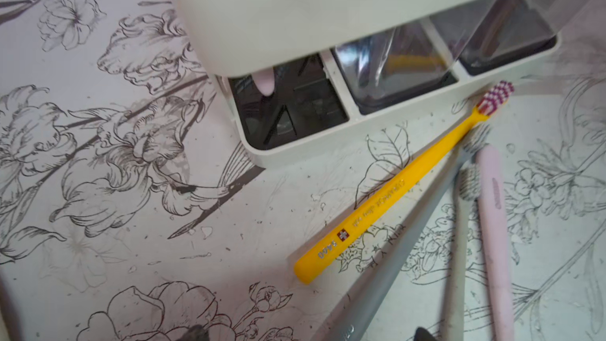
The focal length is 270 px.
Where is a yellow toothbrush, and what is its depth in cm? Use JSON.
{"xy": [320, 256], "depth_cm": 15.0}
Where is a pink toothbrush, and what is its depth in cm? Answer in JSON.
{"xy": [493, 224], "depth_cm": 15.5}
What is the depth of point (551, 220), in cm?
16.3
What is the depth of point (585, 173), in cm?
17.1
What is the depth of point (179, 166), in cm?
18.0
